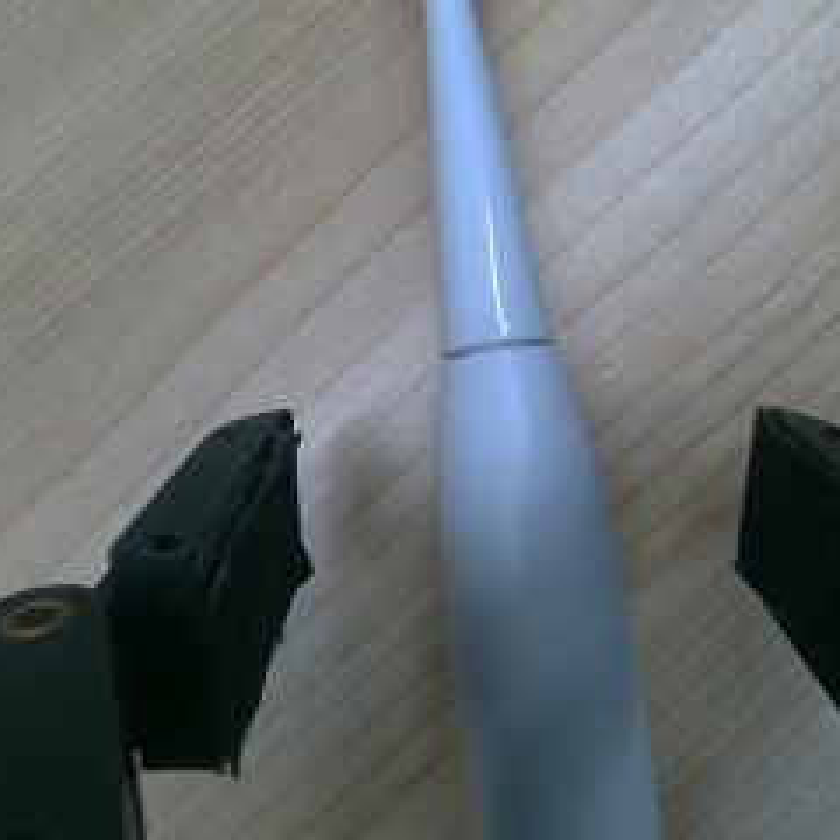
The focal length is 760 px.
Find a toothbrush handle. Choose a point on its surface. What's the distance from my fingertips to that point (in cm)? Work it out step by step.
Where the fingertips would meet: at (506, 470), depth: about 11.4 cm
Toothbrush handle: at (530, 579), depth: about 9.4 cm
Forward = object depth - fingertip depth = 9.4 - 11.4 = -2.0 cm
Right of the fingertips: about 0.1 cm
Down from the fingertips: about 1.2 cm
Straight-line distance = sqrt(forward^2 + right^2 + down^2) = sqrt((-2.0)^2 + 0.1^2 + 1.2^2) = 2.3 cm
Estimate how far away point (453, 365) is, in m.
0.102
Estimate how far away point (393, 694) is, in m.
0.117
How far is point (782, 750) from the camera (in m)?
0.111
